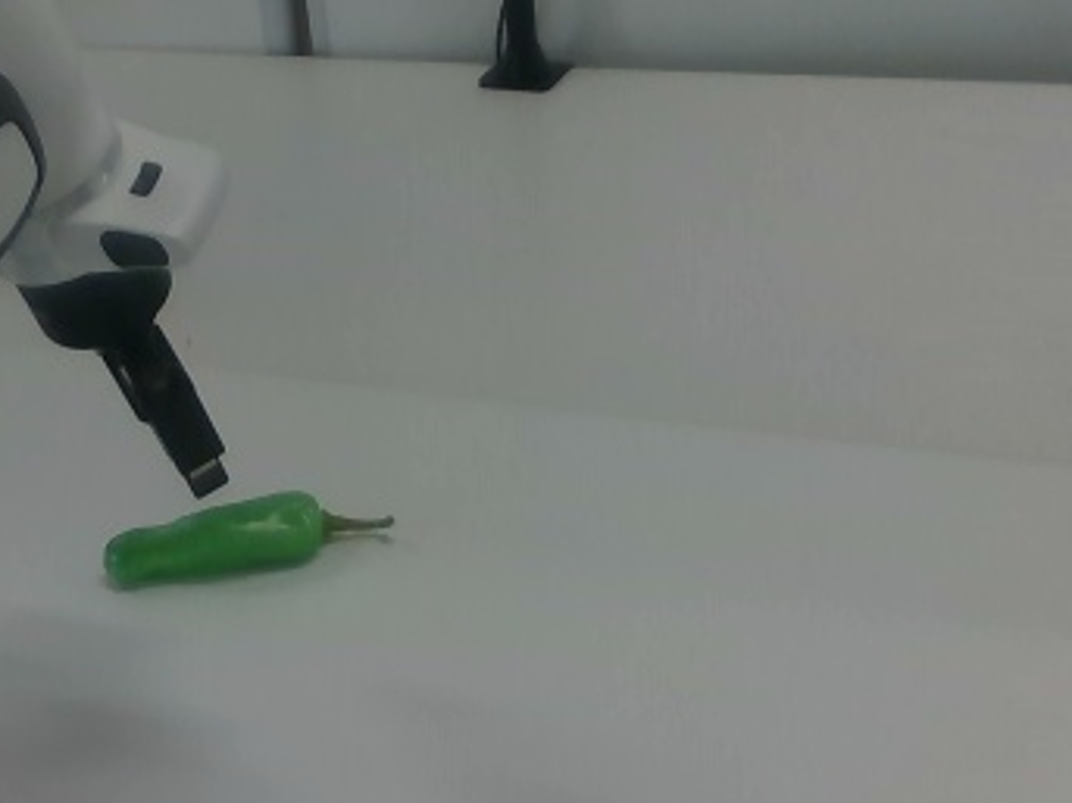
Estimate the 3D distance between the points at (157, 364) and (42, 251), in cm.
10.2
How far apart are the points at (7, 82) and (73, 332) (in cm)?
16.0
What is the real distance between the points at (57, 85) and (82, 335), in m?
0.146
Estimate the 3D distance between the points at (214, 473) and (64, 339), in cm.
11.6
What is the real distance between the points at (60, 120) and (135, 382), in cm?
16.2
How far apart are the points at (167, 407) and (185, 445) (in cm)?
3.6
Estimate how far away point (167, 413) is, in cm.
96.8
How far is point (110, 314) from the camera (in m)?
0.951
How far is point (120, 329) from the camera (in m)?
0.959
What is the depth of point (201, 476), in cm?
101.8
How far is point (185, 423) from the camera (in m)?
0.970
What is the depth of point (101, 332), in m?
0.957
